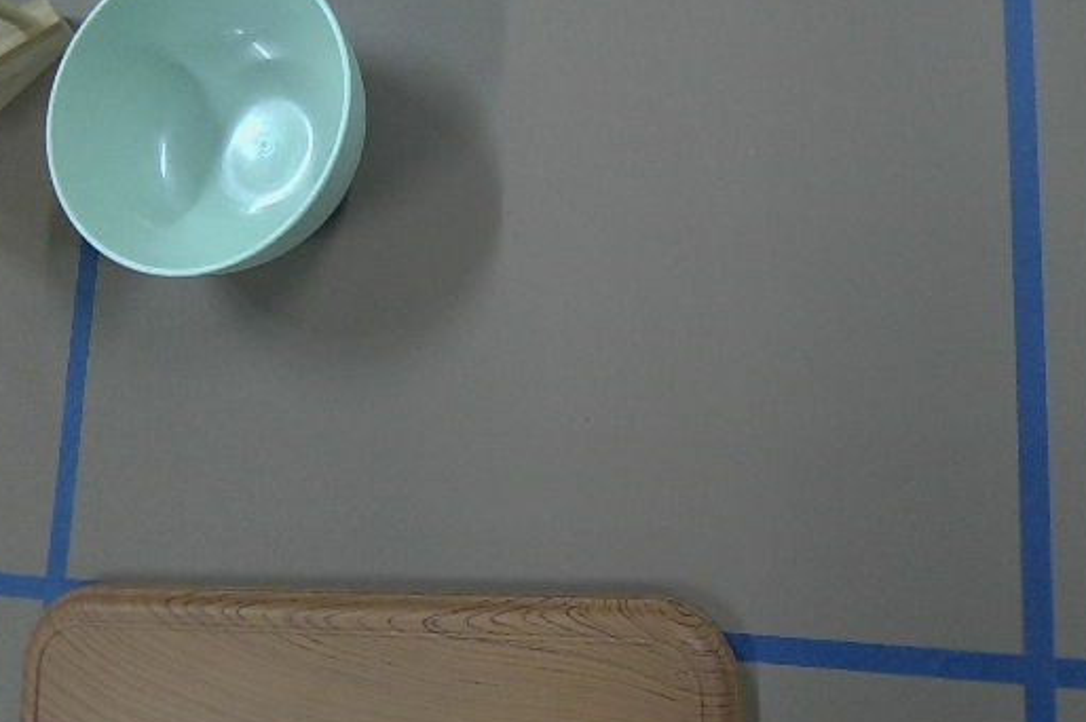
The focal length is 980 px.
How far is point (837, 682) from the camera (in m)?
0.35
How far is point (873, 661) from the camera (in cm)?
35.2
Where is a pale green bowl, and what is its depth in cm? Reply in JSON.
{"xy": [208, 98], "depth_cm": 44.2}
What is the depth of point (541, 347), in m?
0.40
